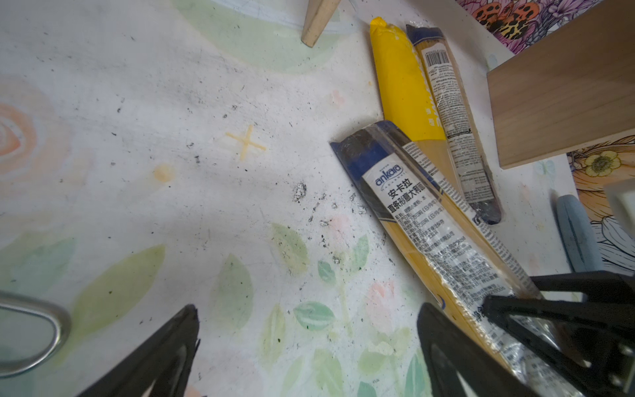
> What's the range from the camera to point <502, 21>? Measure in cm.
~52.1 cm.
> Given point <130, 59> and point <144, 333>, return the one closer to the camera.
Point <144, 333>.
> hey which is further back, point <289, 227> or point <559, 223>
Point <559, 223>.
